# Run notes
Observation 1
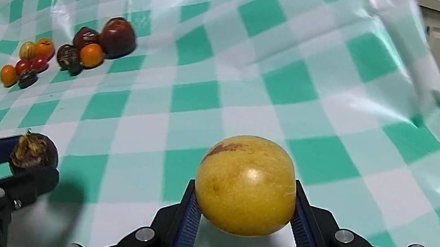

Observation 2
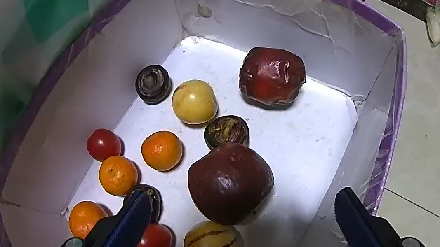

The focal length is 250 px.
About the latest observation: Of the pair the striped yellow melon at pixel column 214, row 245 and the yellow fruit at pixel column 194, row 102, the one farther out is the yellow fruit.
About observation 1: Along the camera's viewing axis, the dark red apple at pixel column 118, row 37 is 358 mm out.
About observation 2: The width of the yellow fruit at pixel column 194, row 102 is 43 mm.
